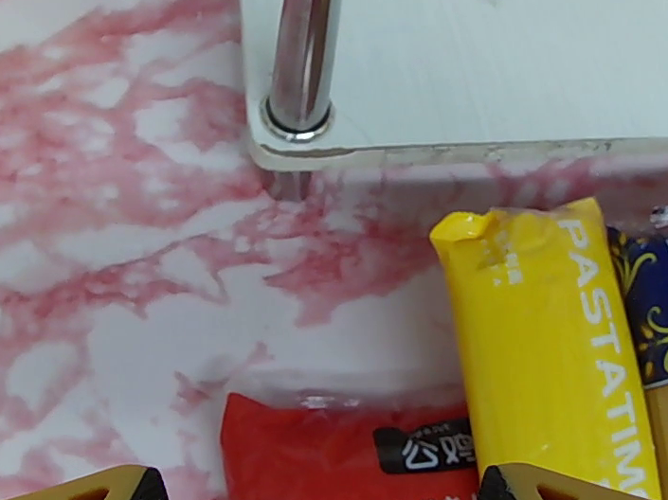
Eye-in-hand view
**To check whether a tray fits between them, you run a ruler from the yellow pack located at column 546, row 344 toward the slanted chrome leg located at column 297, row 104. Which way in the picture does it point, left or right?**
left

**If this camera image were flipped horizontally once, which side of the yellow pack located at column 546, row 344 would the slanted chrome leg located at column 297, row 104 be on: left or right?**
right

